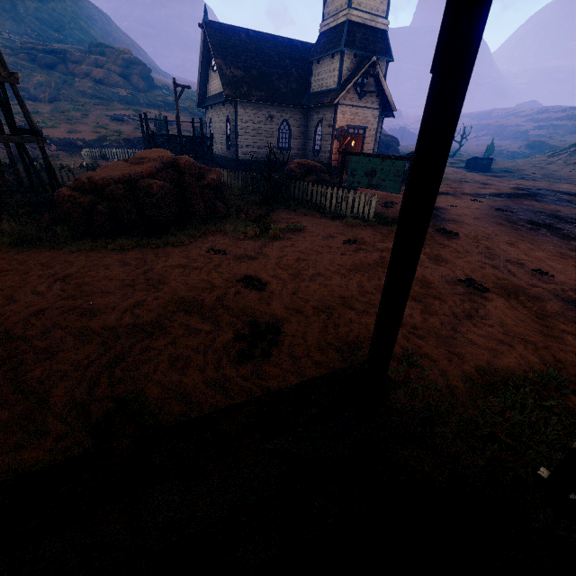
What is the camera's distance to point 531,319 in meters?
5.13

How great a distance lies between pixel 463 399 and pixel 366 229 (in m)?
7.27

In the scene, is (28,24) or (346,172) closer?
(346,172)

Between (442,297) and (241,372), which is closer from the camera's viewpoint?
(241,372)

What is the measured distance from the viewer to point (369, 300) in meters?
5.43

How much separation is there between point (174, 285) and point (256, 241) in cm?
316

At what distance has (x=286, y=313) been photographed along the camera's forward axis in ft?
15.9

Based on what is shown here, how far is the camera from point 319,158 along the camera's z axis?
22.9m

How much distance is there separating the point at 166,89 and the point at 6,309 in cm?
6927

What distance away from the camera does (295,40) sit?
82.0ft

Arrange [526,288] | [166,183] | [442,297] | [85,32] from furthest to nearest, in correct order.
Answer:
[85,32] → [166,183] → [526,288] → [442,297]

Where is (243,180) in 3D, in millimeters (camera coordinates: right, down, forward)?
(-2261, -5459, 14617)

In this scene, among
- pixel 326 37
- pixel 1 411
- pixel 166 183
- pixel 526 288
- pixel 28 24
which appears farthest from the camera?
pixel 28 24

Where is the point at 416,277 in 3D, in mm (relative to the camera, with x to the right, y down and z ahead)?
(2884, -233, 6477)

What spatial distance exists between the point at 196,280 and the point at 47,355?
2.64m

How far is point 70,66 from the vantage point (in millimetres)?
42156

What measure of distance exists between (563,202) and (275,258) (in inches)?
844

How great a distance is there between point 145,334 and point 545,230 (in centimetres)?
1429

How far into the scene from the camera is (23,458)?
2504 millimetres

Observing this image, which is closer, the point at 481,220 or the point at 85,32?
the point at 481,220

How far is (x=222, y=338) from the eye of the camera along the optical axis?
410 centimetres

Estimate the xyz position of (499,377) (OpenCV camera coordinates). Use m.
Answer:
(2.74, 1.16, 3.74)

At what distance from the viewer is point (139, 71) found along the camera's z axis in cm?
4978
